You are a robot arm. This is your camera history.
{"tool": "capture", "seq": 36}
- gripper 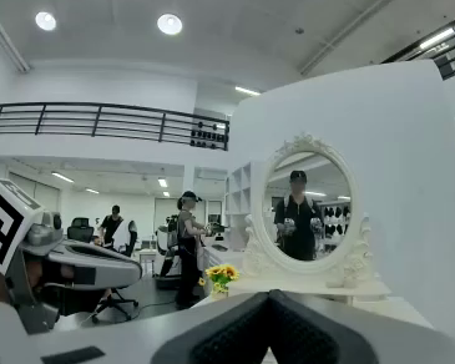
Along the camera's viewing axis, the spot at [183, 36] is 14 feet out.
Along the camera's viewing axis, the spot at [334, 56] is 13 feet out.
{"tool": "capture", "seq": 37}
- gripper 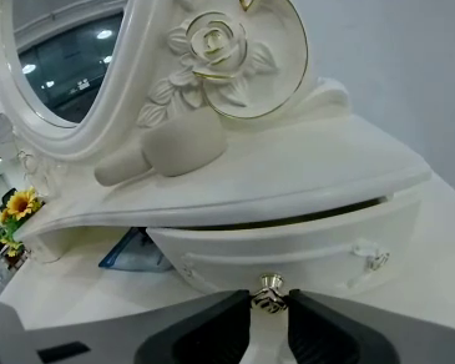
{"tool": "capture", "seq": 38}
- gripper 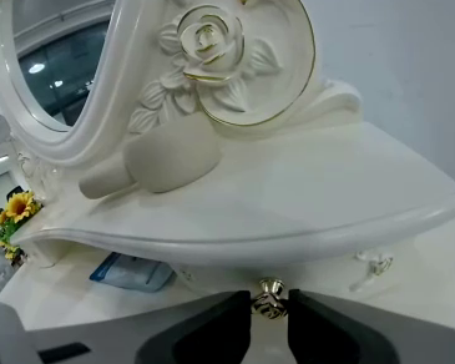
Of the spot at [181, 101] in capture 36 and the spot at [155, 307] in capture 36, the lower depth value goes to the spot at [155, 307] in capture 36.
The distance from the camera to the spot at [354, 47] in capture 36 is 12 feet.
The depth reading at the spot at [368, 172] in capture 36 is 3 feet.
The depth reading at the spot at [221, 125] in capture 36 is 16 feet.
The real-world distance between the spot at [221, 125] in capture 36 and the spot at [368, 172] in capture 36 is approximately 14 feet.
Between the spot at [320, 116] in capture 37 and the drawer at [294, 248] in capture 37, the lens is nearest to the drawer at [294, 248] in capture 37.
